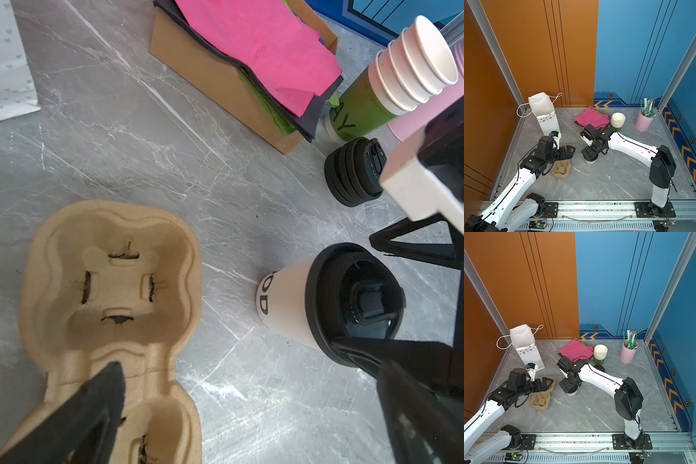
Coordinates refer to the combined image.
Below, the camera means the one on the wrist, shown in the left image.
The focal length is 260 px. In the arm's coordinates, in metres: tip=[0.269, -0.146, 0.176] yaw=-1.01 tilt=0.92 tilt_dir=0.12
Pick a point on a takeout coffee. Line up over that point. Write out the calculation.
Takeout coffee: pixel (286, 306)
Going straight down, the gripper lands at: (176, 353)
Gap right in the picture: about 0.095 m
Gap up in the picture: about 0.031 m
Picture right, in the arm's axes = (cos(yaw), sin(yaw)) = (cos(-1.01), sin(-1.01)) = (0.532, -0.847)
Picture up, in the arm's axes = (-sin(yaw), cos(yaw)) = (0.847, 0.532)
Move = gap right * picture right + gap up * picture up = 0.095 * (0.532, -0.847) + 0.031 * (0.847, 0.532) = (0.077, -0.064) m
New position = tip + move = (0.269, -0.146) + (0.077, -0.064) = (0.346, -0.210) m
Distance to move = sqrt(0.077^2 + (-0.064)^2) = 0.100 m
Lined up before moving (within 0.02 m)? 0.100 >= 0.02, so no
